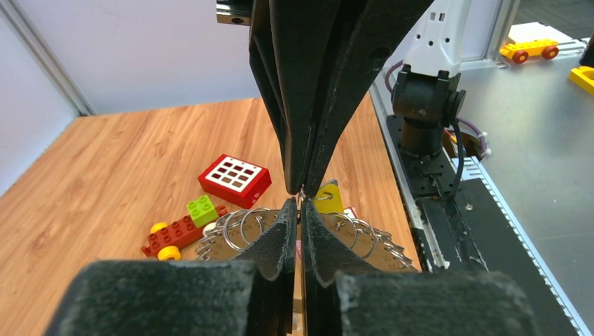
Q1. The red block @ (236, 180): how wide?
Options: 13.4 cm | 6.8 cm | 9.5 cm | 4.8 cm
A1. 6.8 cm

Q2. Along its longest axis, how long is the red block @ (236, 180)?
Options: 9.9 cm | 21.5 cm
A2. 9.9 cm

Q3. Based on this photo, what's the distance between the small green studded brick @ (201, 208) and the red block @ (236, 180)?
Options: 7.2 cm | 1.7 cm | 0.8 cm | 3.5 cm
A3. 7.2 cm

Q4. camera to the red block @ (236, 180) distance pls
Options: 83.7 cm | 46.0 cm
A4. 46.0 cm

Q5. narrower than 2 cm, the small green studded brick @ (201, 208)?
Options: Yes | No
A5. No

